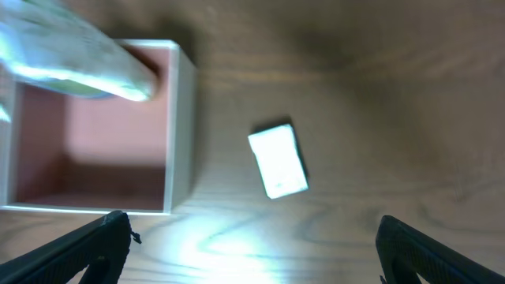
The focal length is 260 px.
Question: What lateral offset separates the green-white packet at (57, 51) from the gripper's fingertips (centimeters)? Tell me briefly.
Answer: 15.4 centimeters to the left to line up with the green-white packet at (57, 51).

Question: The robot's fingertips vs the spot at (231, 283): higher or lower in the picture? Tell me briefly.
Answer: In the picture, the robot's fingertips appear higher than the spot at (231, 283).

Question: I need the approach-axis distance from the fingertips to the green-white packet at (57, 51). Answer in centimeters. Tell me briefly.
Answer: 13.9 centimeters or so.

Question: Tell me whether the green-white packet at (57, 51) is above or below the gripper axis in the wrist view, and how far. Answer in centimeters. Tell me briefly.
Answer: Just 5.2 centimeters up.

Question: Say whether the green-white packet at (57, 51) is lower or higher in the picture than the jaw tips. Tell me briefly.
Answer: In the picture, the green-white packet at (57, 51) appears higher than the jaw tips.

